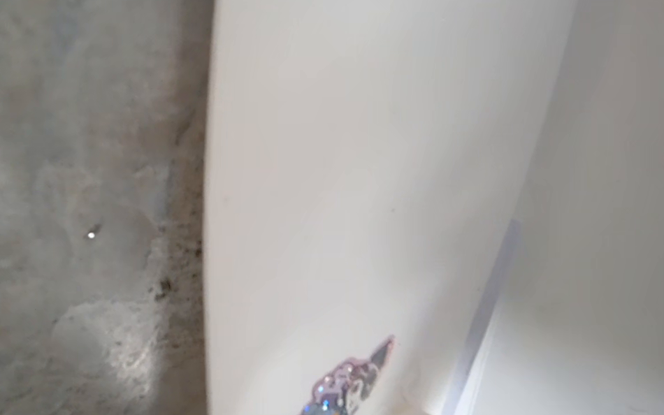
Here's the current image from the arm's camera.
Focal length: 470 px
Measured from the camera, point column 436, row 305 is 12.8 cm away.
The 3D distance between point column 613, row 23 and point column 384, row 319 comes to 8.9 cm.
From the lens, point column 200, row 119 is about 7.4 cm away.
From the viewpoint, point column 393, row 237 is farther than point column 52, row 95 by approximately 5.1 cm.
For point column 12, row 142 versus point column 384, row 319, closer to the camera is point column 12, row 142.
